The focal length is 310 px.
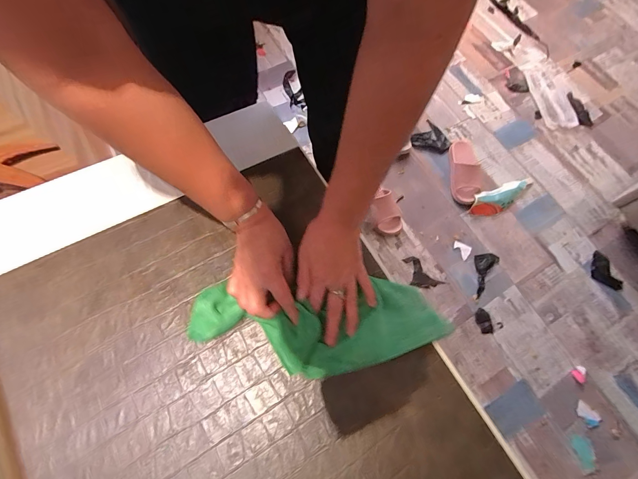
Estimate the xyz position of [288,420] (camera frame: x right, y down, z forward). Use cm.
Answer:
(-3.7, 22.8, 38.3)

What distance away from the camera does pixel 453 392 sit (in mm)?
391

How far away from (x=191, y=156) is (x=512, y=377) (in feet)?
3.19

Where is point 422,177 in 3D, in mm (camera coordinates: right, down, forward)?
(372, -220, 1087)

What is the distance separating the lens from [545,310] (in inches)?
35.22

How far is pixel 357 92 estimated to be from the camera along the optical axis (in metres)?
0.30

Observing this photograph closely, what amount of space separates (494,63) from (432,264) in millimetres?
1012

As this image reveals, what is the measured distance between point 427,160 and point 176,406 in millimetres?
1059

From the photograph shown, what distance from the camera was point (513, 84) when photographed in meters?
1.26

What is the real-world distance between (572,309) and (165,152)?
1144 mm

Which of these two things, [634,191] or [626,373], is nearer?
[626,373]

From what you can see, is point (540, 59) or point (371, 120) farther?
point (540, 59)

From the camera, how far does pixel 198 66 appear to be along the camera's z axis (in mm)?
491

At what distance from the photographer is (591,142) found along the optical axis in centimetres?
115.8

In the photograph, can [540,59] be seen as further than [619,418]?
Yes

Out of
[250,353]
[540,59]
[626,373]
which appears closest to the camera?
[250,353]

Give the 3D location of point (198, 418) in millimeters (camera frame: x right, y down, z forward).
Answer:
(-148, 222, 383)

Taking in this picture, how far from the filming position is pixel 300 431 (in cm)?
37.7

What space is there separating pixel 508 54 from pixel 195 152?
1588mm

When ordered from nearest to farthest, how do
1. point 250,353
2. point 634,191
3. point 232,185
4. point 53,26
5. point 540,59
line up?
point 53,26 < point 232,185 < point 250,353 < point 634,191 < point 540,59

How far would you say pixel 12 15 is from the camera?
0.728ft

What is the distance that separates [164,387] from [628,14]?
7.901ft

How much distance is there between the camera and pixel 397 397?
1.308 ft
